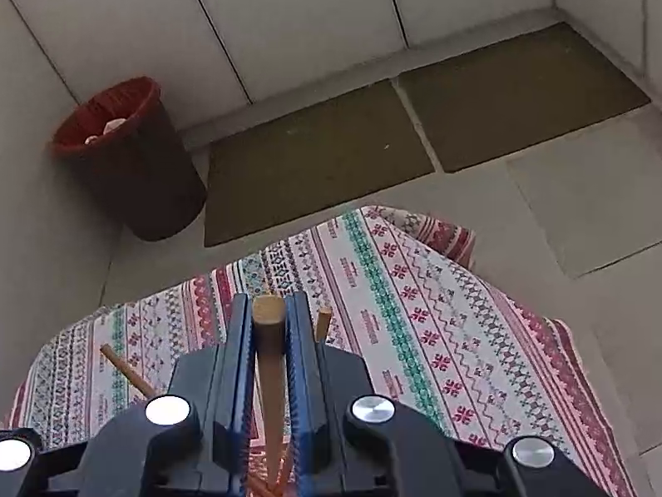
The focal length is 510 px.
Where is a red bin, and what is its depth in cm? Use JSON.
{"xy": [138, 171], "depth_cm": 101.6}
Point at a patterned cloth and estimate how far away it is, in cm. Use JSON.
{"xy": [443, 343], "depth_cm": 42.9}
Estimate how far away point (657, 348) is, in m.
0.53
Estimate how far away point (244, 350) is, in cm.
9.8
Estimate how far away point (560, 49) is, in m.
1.05
